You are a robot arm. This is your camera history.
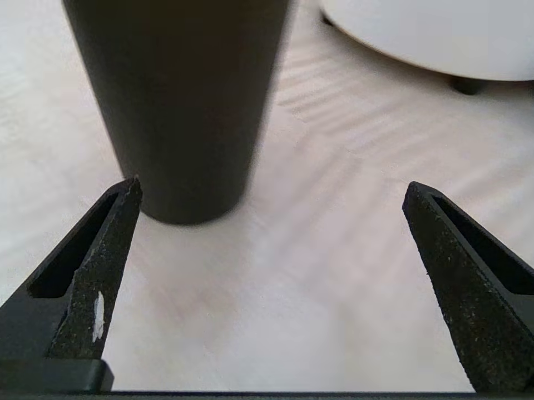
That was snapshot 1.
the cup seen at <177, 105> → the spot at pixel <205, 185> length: 4.1 centimetres.
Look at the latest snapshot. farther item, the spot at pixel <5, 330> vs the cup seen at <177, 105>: The cup seen at <177, 105>.
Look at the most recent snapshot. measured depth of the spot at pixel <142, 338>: 12.6 centimetres.
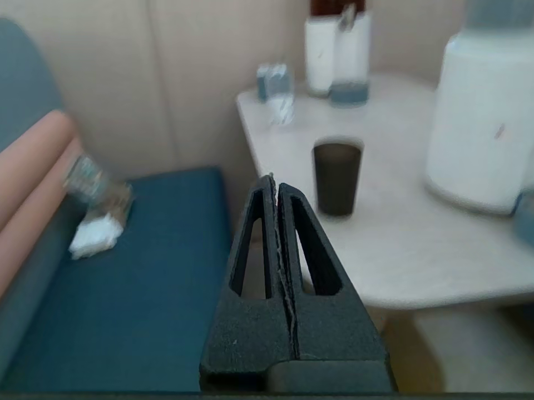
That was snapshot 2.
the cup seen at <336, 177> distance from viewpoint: 55.9 centimetres.
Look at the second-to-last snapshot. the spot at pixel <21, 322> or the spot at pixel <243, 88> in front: The spot at pixel <21, 322>.
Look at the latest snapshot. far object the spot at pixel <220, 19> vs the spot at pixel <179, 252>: The spot at pixel <220, 19>.
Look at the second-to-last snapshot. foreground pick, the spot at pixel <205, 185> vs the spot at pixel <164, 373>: The spot at pixel <164, 373>.
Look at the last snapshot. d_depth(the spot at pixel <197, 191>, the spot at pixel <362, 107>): 29.1 centimetres.
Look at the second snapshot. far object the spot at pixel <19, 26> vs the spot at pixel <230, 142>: The spot at pixel <230, 142>.
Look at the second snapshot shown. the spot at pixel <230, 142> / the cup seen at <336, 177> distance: 109.2 centimetres.
